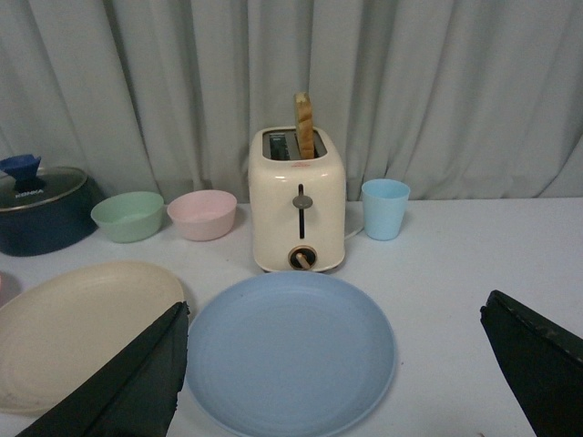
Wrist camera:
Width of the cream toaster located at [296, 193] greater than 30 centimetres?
no
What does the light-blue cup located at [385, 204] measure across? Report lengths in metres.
~0.067 metres
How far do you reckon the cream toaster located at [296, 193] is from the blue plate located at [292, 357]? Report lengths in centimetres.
~19.4 centimetres
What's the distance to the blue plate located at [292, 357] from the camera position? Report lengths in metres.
~0.403 metres
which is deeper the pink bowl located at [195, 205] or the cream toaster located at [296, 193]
the pink bowl
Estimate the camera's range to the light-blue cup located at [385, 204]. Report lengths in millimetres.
~574 millimetres
